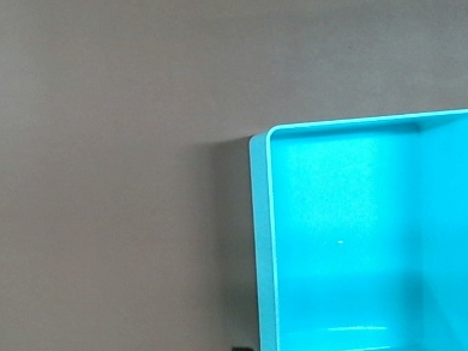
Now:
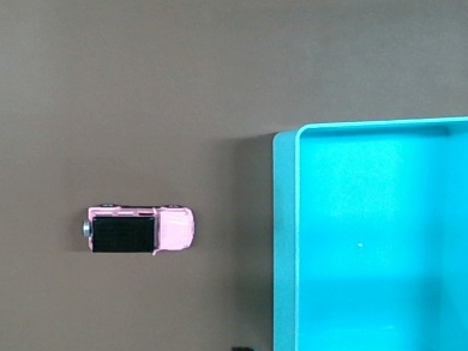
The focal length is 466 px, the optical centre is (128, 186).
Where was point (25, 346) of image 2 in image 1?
out of view
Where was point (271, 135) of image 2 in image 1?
[247, 139]
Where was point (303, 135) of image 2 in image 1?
[273, 136]
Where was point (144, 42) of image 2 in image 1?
[120, 54]
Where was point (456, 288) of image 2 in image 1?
[436, 280]
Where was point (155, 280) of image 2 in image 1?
[141, 285]
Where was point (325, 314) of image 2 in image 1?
[310, 312]
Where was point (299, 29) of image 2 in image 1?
[269, 35]
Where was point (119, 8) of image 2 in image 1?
[94, 23]
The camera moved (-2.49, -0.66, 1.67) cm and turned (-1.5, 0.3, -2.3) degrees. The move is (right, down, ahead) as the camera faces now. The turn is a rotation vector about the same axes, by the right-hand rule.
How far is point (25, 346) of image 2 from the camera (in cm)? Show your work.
In image 1: out of view, so can't triangulate
Depth by eye ≈ 59.4 cm
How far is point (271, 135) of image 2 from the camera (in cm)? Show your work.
In image 1: (247, 139)
Lens distortion: small
Without the rotation = (247, 139) rotated by (1.5, -0.3, 2.3) degrees = (247, 131)
Disparity in x = 247 − 271 = -24 px
Pixels from centre = 247 − 128 = 119 px
Depth = (focal length × move right − pixels from centre × move ahead) / disparity = (466 × (-2.49) − 119 × 1.67) / (-24) = (-1160.34 − 198.73) / (-24) = -1359.07 / (-24) = 56.6 cm
